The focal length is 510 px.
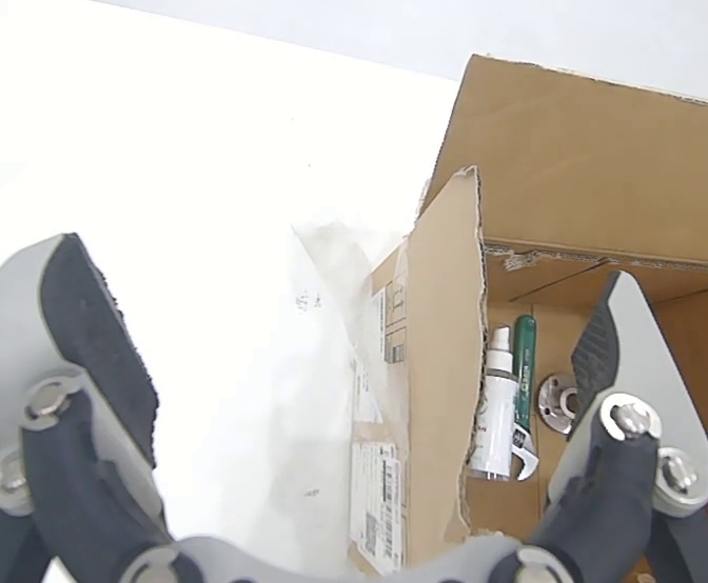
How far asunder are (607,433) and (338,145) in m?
0.470

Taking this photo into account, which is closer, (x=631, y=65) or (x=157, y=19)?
(x=157, y=19)

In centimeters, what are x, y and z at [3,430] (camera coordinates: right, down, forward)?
(-5.9, 2.4, 8.4)

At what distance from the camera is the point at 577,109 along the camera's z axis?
28.8 centimetres

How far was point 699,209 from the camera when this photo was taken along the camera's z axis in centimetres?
35.4

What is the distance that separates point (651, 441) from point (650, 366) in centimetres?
1.6

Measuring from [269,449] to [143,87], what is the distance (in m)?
0.368

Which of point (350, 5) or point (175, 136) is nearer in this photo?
point (175, 136)

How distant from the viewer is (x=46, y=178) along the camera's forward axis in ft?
1.458

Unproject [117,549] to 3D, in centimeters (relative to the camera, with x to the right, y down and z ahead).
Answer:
(-3.1, 3.4, 6.8)

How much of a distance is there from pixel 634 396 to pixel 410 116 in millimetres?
501

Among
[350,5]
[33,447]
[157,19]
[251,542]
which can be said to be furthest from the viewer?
[350,5]

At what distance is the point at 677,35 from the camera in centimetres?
157.4

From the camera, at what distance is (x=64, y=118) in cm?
45.9

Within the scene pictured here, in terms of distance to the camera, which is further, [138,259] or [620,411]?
[138,259]

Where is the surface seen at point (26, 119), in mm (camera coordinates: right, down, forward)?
(-307, -161, 450)

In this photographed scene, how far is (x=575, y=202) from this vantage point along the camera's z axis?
1.105ft

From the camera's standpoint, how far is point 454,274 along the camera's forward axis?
0.800 feet

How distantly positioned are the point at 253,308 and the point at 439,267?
0.805 feet

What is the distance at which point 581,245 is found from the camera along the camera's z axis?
0.367m

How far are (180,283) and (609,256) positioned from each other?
1.176ft

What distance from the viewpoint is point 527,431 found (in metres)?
0.477

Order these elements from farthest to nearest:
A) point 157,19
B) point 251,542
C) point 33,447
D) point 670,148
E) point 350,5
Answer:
point 350,5 > point 157,19 > point 251,542 > point 670,148 > point 33,447
